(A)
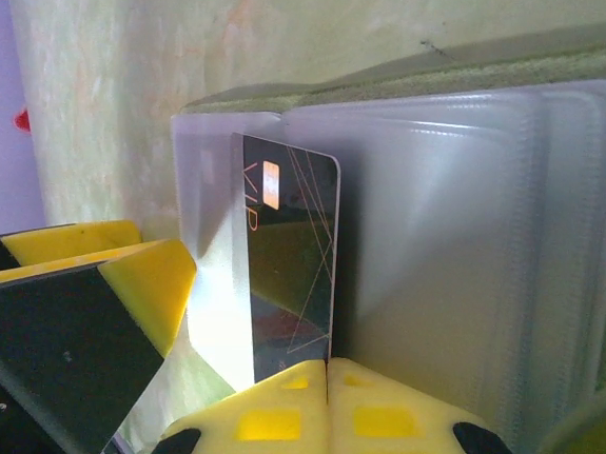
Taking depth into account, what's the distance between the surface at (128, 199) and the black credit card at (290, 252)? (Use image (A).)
around 0.167 m
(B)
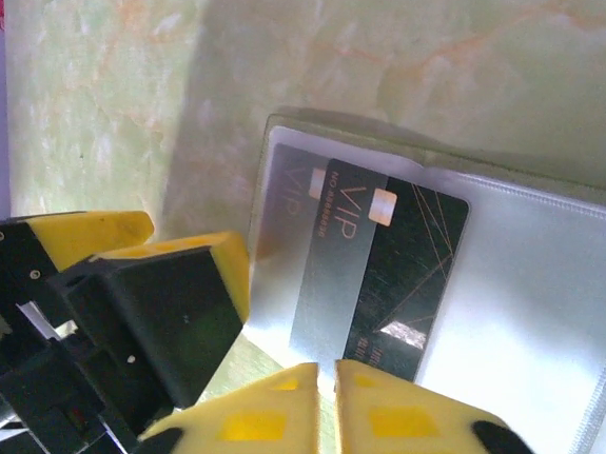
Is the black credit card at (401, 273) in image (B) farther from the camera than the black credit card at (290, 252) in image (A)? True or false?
true
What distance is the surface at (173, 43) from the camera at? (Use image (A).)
around 0.168 m
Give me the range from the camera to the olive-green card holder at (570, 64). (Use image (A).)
around 0.062 m
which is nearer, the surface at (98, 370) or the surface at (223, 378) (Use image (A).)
the surface at (98, 370)
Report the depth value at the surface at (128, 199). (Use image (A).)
around 0.243 m
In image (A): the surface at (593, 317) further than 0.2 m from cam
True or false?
false
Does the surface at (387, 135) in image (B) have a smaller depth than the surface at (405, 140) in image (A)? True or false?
false
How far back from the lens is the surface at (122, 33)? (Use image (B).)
around 0.264 m
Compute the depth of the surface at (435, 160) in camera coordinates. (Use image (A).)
around 0.080 m
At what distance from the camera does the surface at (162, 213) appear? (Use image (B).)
around 0.253 m
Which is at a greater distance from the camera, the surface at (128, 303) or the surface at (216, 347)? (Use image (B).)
the surface at (216, 347)
